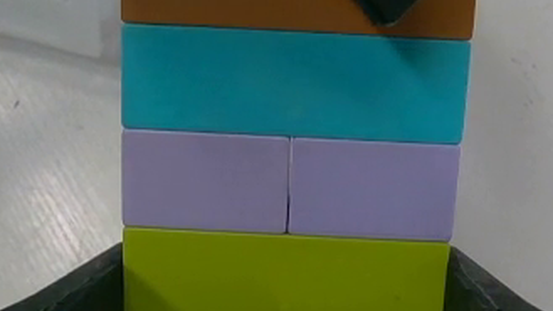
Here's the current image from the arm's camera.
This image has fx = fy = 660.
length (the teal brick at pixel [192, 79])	5.9cm
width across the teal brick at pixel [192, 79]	1.8cm
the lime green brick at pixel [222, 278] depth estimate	12.2cm
